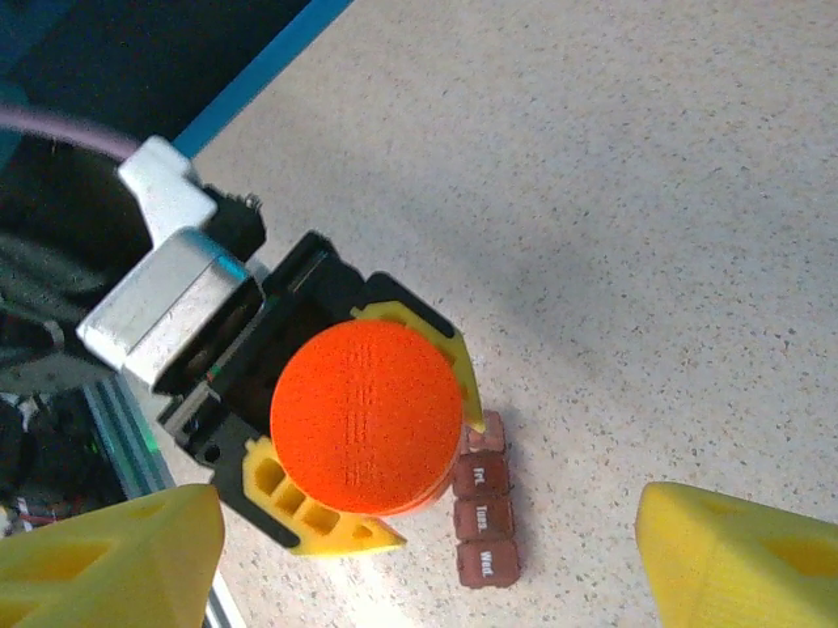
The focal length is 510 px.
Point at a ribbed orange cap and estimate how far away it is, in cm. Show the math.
Location: (367, 411)
Edge pixels: (347, 511), (385, 320)
Apparent size = sqrt((385 - 347)**2 + (511 - 320)**2) = 195 px
Real size ~ 4.8 cm
Distance = focal length * real size / apparent size = 510 * 4.8 / 195 = 12.6 cm
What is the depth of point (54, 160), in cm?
18.4
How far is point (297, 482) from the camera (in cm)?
12.4
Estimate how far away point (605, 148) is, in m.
0.44
